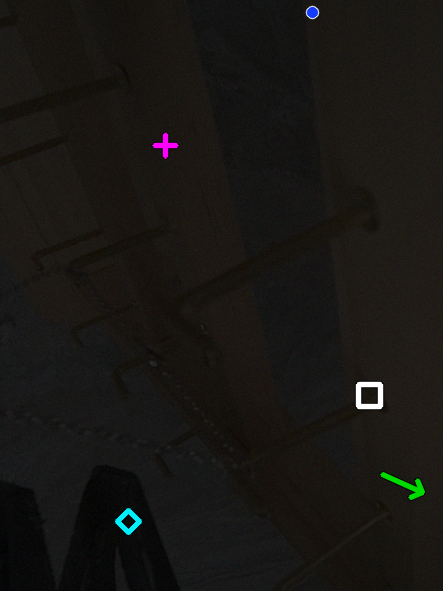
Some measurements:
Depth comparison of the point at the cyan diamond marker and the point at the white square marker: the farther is the point at the cyan diamond marker.
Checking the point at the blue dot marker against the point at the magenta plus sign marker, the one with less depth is the point at the blue dot marker.
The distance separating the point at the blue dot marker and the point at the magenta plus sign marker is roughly 8.3 cm.
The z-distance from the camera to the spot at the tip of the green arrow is 11.6 cm.
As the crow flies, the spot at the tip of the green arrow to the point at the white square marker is 2.6 cm.
